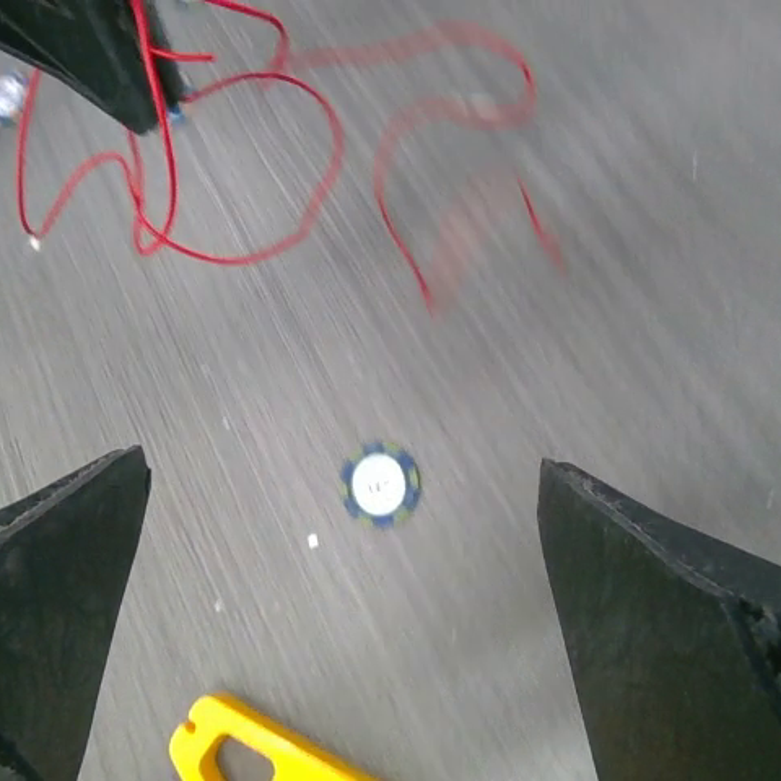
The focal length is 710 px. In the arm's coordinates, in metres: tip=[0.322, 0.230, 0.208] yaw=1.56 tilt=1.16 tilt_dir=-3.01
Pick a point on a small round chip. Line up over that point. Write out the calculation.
Small round chip: pixel (379, 480)
Spot straight below the gripper: (478, 530)
Offset right in the image ≈ -0.046 m
Offset up in the image ≈ 0.025 m
Image right, in the arm's axes = (cos(yaw), sin(yaw)) = (cos(1.56), sin(1.56)) = (0.011, 1.000)
Image up, in the arm's axes = (-sin(yaw), cos(yaw)) = (-1.000, 0.011)
Move = offset right * image right + offset up * image up = -0.046 * (0.011, 1.000) + 0.025 * (-1.000, 0.011) = (-0.026, -0.046) m
Goal = tip + move = (0.322, 0.230) + (-0.026, -0.046) = (0.296, 0.184) m
Length of the move = sqrt((-0.026)^2 + (-0.046)^2) = 0.053 m
Lined up before the move (within 0.02 m)? 0.053 >= 0.02, so no
